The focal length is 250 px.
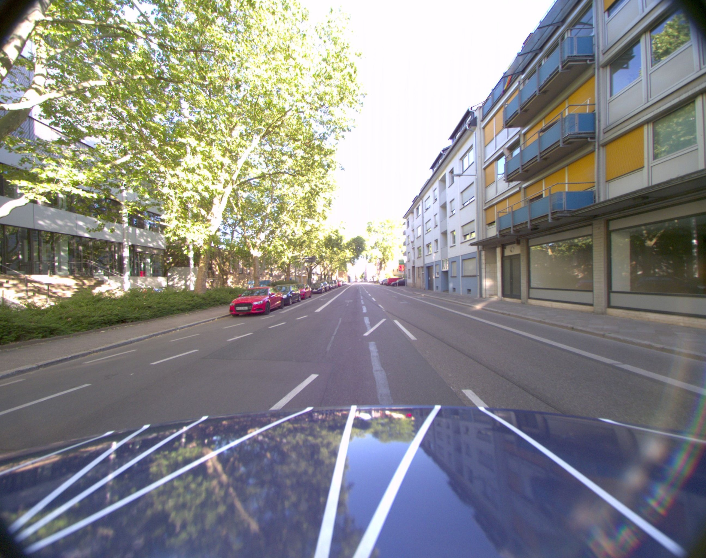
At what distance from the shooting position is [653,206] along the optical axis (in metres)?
7.19

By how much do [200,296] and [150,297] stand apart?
2606 mm

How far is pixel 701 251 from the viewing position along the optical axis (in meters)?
14.9

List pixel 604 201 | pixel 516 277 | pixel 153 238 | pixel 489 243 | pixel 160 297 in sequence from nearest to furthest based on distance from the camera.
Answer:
pixel 604 201
pixel 160 297
pixel 516 277
pixel 489 243
pixel 153 238

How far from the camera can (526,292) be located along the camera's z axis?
504 inches

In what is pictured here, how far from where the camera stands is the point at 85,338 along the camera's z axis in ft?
25.8

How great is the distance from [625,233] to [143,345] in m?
15.7

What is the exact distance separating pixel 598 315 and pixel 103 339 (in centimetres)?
1672

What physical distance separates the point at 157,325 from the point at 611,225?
1748 centimetres

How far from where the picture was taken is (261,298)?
12.6m

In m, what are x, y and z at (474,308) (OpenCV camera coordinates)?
(6.58, 1.44, 13.57)

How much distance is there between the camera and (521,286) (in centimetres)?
1311

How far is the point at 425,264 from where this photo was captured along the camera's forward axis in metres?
32.1

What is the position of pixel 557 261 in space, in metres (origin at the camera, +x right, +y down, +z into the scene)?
(10.34, -1.01, 12.63)

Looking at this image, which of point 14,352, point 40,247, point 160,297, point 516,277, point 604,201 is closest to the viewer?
point 14,352

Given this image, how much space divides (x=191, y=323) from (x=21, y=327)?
4.60m

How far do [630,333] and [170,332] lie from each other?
14.2m

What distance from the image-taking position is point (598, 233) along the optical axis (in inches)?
351

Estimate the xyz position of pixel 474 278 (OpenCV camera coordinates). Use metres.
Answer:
(8.94, -0.21, 18.43)

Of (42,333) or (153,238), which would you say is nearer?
(42,333)

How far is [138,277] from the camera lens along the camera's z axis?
2430cm

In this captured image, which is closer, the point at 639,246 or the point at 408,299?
the point at 639,246

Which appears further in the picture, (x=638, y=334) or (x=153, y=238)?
(x=153, y=238)
